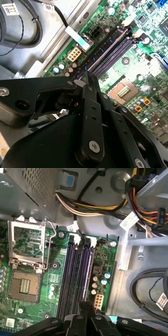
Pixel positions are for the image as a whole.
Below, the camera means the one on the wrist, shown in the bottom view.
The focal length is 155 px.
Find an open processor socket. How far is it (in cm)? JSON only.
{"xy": [24, 286], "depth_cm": 21.8}
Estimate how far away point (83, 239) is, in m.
0.207
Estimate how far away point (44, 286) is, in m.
0.218
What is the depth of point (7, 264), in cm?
21.6
